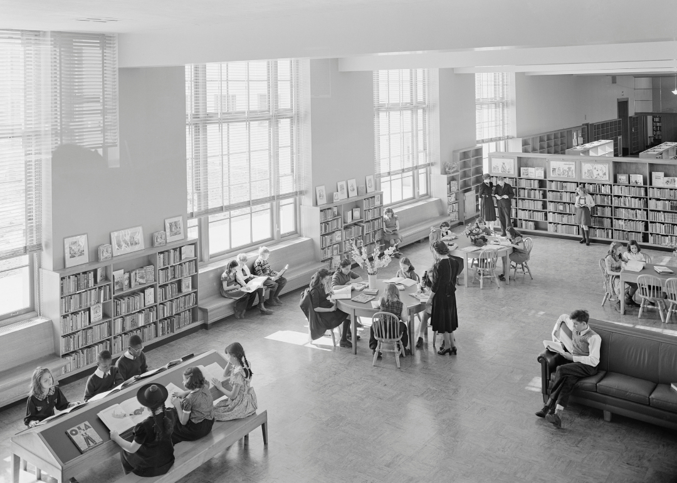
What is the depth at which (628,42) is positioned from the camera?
5.25m

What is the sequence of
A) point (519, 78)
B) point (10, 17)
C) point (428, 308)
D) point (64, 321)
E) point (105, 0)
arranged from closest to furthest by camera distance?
point (105, 0)
point (10, 17)
point (64, 321)
point (428, 308)
point (519, 78)

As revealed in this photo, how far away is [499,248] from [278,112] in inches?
178

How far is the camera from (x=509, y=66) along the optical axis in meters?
14.2

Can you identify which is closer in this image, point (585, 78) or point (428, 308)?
point (428, 308)

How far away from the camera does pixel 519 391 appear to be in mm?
7523

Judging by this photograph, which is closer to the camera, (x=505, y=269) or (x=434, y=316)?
(x=434, y=316)

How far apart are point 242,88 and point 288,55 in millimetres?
3812

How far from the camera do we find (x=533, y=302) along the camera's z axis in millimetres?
10695

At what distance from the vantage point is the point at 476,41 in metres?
5.90

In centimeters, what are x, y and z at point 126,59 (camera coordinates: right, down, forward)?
(-266, -228, 835)

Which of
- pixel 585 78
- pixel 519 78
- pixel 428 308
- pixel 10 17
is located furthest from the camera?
pixel 585 78

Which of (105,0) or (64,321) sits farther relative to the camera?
(64,321)

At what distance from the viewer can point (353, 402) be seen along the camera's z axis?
7355mm

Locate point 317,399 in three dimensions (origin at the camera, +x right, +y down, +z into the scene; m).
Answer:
(-0.23, 1.77, 7.44)

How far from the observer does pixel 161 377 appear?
6312mm

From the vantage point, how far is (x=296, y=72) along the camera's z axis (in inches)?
458

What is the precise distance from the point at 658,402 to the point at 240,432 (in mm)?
3978

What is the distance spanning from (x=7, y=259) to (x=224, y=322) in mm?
3314

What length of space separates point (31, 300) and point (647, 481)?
697 cm

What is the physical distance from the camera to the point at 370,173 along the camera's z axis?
44.7 feet

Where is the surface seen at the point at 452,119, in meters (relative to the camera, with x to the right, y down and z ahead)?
(2.80, -3.00, 16.39)

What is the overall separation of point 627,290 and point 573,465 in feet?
17.0
